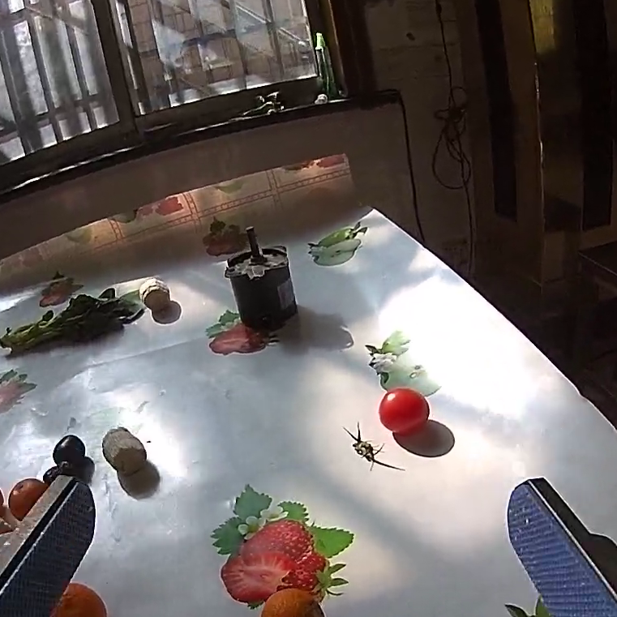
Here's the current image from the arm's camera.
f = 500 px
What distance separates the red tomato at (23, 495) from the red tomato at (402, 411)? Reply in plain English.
About 26 cm.
